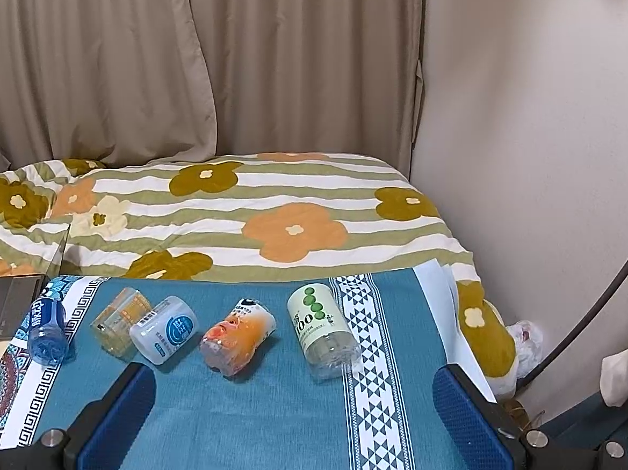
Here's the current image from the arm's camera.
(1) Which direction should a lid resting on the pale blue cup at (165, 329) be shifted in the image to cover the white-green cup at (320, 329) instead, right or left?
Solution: right
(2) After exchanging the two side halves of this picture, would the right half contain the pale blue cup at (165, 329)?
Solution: yes
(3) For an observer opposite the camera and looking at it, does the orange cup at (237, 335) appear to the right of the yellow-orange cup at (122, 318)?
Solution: no
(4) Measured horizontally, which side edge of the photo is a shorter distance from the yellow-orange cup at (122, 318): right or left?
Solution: left
